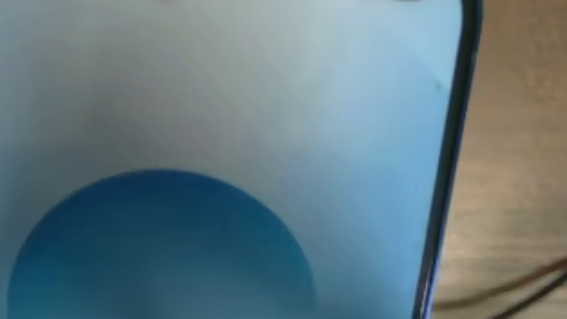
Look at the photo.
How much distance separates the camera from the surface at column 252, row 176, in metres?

about 0.079 metres

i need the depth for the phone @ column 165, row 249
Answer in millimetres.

about 79 millimetres

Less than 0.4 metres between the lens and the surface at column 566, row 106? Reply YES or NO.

YES

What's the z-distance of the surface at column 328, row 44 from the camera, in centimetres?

about 7.6 centimetres

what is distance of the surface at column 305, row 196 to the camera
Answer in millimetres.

about 81 millimetres

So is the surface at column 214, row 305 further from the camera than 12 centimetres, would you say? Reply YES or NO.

NO

